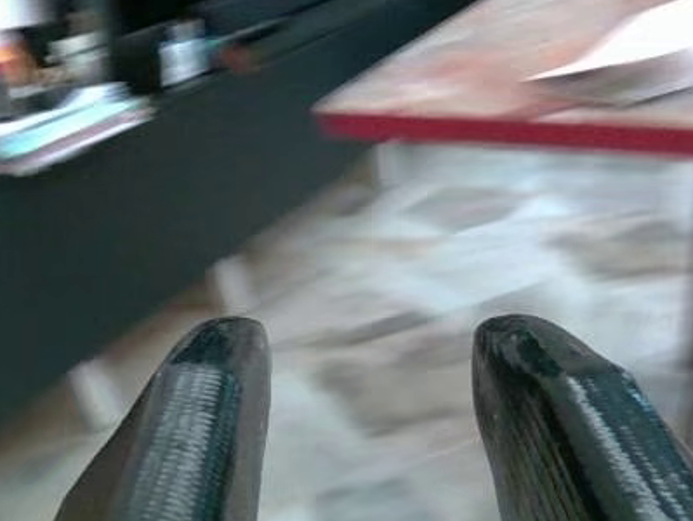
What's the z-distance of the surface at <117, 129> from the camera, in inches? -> 41.2
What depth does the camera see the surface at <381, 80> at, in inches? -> 20.9
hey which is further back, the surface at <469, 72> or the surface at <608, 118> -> surface at <469, 72>
